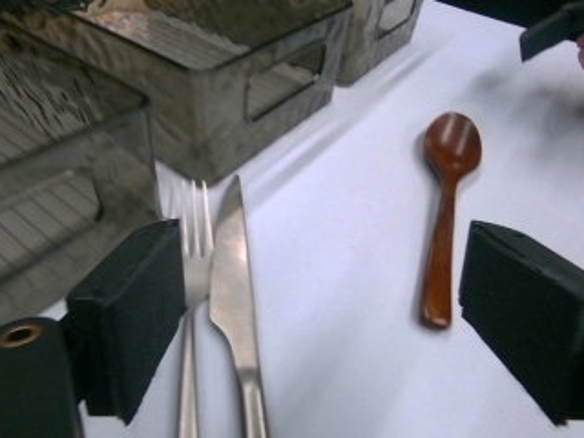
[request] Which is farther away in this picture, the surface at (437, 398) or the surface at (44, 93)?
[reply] the surface at (44, 93)
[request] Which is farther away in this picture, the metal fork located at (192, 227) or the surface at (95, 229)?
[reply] the metal fork located at (192, 227)
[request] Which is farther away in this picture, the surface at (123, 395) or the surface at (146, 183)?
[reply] the surface at (146, 183)
